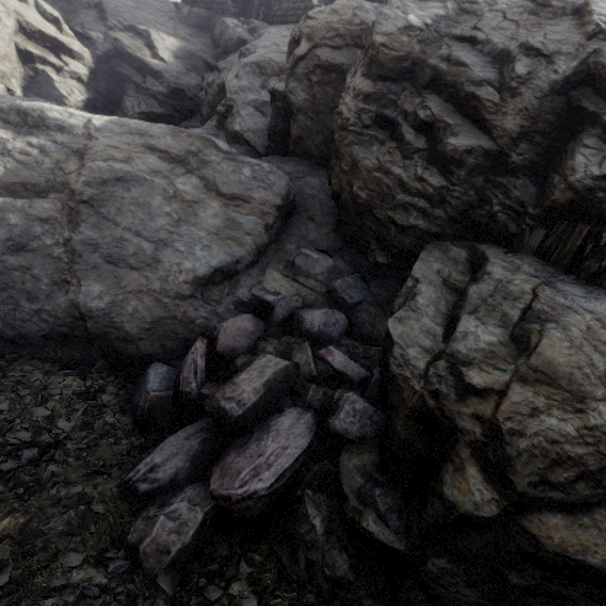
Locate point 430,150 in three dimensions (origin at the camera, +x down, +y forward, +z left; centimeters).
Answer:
(-203, 631, -174)

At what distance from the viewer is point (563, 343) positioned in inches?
147

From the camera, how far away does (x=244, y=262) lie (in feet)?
24.2

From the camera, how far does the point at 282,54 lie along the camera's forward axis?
12.7m

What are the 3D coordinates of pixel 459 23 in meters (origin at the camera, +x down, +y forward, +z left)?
(-3.88, 6.70, -2.23)

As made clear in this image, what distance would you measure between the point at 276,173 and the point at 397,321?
168 inches

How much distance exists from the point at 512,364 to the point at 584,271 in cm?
192

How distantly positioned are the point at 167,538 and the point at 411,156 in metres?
5.49

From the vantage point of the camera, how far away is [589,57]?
5251 mm

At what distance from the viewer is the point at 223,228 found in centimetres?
740

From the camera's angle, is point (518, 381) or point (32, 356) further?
point (32, 356)

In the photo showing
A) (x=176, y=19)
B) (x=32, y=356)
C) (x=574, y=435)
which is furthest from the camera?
(x=176, y=19)

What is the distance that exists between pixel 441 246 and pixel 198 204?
3722 mm

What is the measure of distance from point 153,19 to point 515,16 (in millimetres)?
13873

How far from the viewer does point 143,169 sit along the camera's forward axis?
7317 mm

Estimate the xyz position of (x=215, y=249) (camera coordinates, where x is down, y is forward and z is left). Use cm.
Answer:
(-78, 722, 127)

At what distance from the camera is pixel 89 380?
6.31 metres

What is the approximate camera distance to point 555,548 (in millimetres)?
3275

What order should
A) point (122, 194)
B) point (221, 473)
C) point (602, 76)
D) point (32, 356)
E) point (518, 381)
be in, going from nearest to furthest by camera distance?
point (518, 381) < point (221, 473) < point (602, 76) < point (32, 356) < point (122, 194)

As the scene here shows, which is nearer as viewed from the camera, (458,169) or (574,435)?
(574,435)

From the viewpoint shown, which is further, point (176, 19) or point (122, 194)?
point (176, 19)

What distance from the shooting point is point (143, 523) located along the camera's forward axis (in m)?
4.40

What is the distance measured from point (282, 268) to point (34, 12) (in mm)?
12342
